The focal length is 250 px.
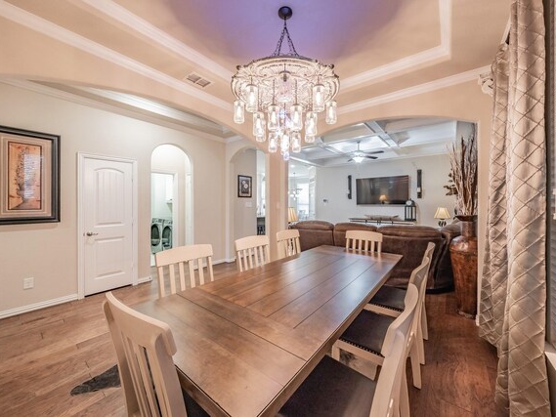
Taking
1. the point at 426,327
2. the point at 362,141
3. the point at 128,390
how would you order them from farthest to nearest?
the point at 362,141 > the point at 426,327 > the point at 128,390

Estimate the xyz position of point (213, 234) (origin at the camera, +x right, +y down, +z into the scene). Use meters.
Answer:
(-1.34, 0.55, 5.15)

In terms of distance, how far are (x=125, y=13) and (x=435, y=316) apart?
13.3ft

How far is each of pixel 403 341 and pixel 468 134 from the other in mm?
4352

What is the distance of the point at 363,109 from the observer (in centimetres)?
332

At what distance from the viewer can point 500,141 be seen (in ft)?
5.99

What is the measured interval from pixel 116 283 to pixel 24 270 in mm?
1056

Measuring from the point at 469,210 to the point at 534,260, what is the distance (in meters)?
1.67

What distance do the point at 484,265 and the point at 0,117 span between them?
199 inches

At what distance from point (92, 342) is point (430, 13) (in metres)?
4.00

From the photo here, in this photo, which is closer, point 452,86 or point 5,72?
point 5,72

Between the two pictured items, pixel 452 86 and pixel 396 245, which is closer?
pixel 452 86

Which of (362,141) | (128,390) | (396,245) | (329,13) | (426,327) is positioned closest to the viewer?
(128,390)

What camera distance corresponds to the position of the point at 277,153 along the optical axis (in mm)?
4242

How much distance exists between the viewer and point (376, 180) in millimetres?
7956

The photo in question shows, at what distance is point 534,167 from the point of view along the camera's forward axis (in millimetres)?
1301

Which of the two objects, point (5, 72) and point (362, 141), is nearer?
point (5, 72)

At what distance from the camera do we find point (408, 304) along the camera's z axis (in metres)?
0.86

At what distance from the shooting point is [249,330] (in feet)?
3.60

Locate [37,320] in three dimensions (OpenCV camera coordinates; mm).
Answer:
(-2629, 1229, 2703)

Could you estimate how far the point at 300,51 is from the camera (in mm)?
2421

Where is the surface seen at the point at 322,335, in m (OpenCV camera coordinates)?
(0.19, 0.54, 1.05)

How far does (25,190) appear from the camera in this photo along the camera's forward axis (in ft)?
9.37
